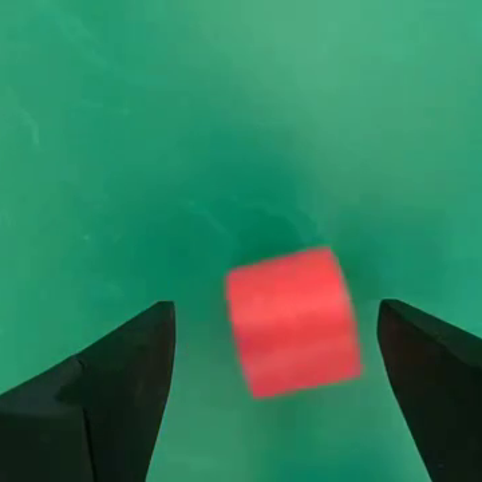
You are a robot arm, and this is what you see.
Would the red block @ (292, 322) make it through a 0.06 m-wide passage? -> Yes
